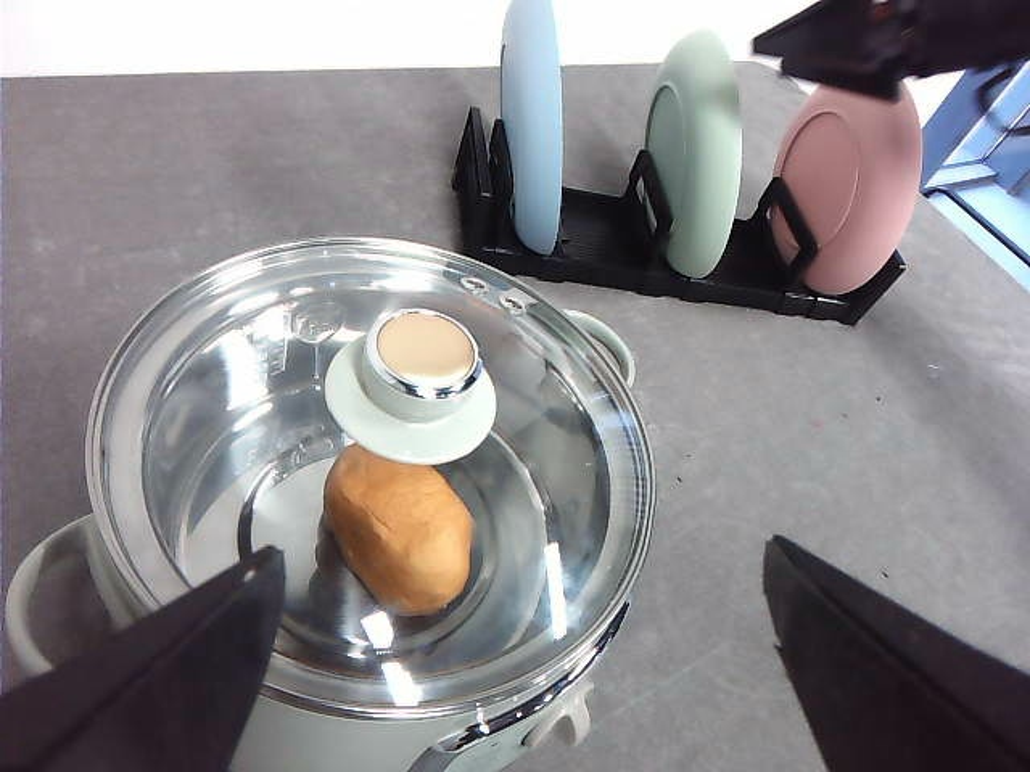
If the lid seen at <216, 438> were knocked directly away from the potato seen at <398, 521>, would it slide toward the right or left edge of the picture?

left

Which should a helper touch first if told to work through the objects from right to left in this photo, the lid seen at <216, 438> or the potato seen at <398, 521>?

the potato

